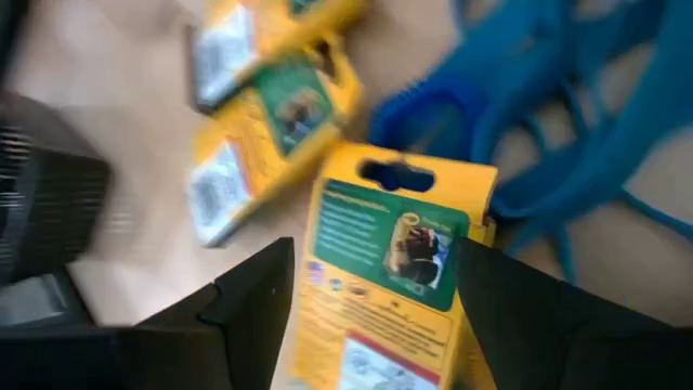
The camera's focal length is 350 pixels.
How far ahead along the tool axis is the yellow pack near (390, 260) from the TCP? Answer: Something like 0.3 inches.
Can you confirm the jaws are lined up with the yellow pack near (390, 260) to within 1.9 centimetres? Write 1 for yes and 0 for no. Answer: 1
